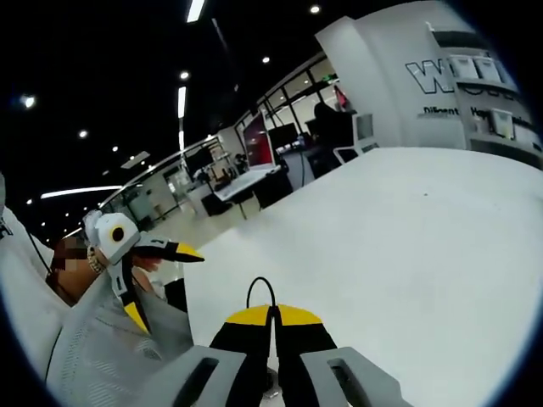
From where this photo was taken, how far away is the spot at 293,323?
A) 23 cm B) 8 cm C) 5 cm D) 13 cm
B
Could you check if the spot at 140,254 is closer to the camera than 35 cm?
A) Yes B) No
A
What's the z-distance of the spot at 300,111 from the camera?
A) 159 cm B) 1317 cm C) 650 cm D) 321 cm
D
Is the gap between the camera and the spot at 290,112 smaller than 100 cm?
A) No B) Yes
A
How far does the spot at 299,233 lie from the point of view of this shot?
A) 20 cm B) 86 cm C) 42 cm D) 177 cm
C
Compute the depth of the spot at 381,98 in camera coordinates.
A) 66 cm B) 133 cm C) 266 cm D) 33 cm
B
